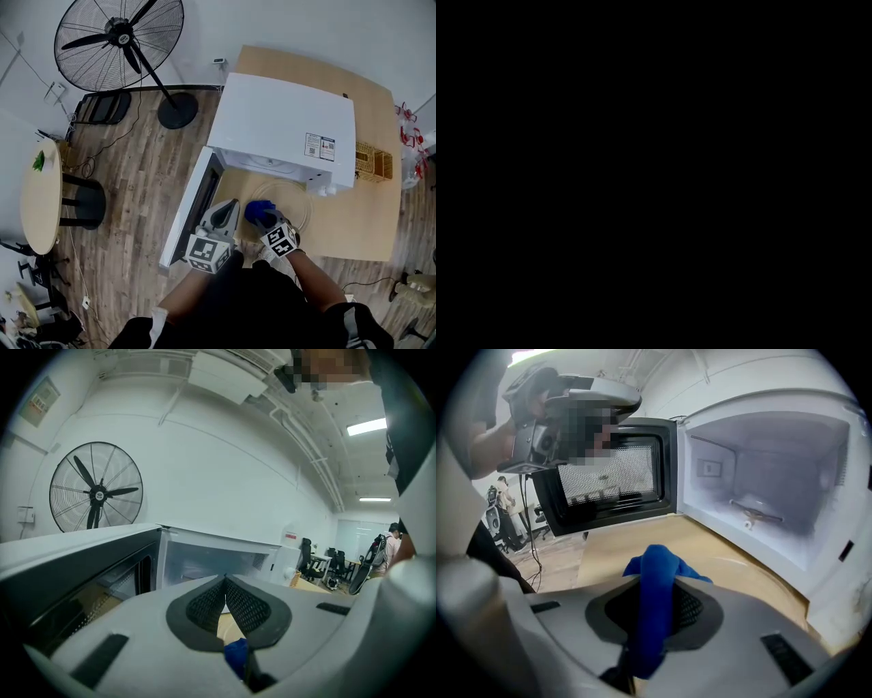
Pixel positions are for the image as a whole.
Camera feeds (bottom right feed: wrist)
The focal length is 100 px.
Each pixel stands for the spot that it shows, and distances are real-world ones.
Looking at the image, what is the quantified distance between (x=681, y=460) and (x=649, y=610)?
0.284 m

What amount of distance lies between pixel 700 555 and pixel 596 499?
0.255 m

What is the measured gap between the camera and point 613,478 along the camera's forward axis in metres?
0.218

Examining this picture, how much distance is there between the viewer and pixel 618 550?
0.190 metres

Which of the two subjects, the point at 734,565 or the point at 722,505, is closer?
the point at 734,565

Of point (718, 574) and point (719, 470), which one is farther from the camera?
point (719, 470)

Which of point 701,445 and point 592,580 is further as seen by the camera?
point 701,445

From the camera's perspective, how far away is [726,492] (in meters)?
0.342

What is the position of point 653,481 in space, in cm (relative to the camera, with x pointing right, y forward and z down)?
(-0.7, 24.9, -10.6)

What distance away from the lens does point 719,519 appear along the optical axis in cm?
18.7

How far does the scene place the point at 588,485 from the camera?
206mm

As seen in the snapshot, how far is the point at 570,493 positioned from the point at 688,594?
11.46 inches

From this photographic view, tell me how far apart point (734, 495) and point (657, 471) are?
0.319 m

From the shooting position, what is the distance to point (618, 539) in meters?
0.221

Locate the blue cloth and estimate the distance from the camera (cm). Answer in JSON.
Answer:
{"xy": [656, 595], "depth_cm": 8.2}

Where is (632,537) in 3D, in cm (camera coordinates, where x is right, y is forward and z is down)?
(-5.5, 22.6, 3.1)

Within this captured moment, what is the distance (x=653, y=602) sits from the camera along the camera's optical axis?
7.9 cm

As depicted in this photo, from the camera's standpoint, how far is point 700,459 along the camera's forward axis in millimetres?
265
